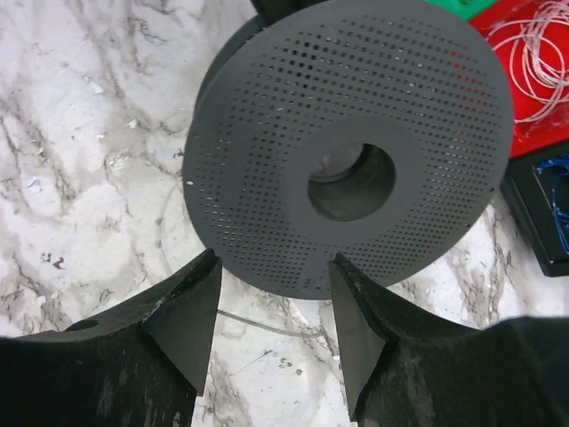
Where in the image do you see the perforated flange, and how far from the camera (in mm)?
(267, 178), 197 mm

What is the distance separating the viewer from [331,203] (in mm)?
233

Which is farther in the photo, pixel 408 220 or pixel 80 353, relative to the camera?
pixel 408 220

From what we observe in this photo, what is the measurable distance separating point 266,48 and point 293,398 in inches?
11.69

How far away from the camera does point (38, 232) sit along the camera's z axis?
0.289 meters

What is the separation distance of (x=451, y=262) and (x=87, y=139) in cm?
35.2

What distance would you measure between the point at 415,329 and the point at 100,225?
0.293m

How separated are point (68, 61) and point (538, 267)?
1.584 feet

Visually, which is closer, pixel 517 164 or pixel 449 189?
pixel 449 189

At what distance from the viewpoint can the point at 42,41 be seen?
285 mm

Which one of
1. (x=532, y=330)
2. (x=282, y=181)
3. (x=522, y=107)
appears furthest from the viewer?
(x=522, y=107)

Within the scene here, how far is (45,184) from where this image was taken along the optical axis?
289 millimetres

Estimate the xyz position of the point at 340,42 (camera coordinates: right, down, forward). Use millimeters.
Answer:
(25, -79, 158)

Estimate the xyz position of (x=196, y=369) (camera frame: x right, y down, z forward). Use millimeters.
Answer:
(-29, 49, 110)

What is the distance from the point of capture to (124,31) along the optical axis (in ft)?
0.962

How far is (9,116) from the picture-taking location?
11.15 inches

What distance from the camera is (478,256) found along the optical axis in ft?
1.132

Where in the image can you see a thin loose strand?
(257, 323)

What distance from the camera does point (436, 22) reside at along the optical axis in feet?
0.521
